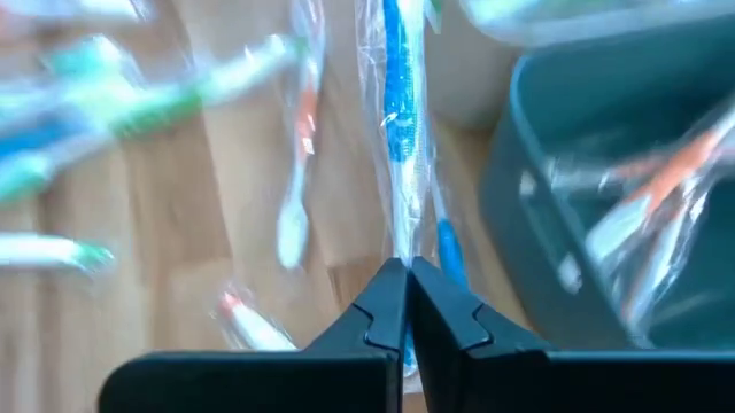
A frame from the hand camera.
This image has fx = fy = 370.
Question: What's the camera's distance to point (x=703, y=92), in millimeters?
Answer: 226 millimeters

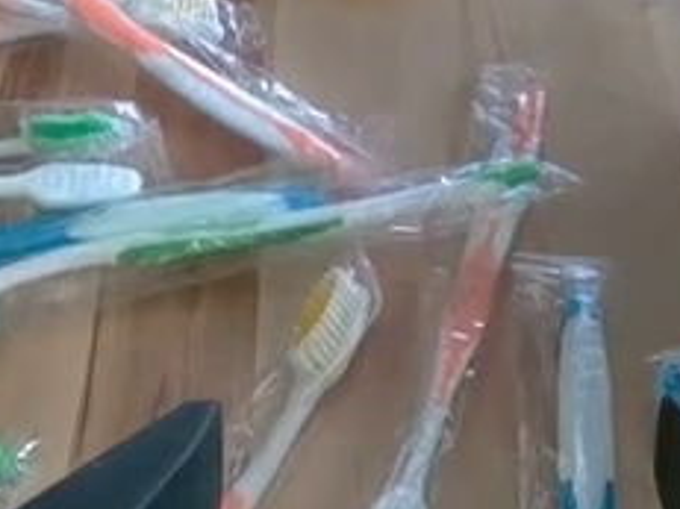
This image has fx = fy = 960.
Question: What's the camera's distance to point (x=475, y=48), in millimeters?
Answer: 328 millimeters

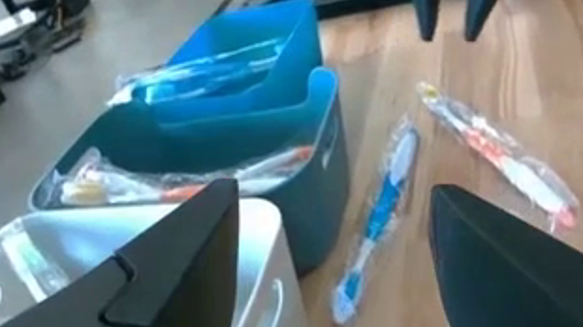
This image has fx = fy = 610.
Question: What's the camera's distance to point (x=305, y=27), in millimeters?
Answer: 559 millimeters

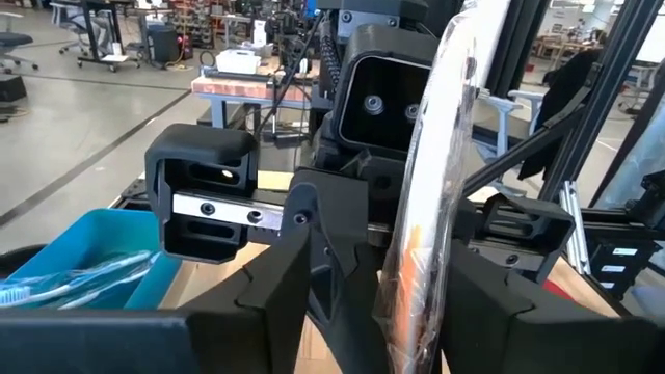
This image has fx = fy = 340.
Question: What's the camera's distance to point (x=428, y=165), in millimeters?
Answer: 87 millimeters

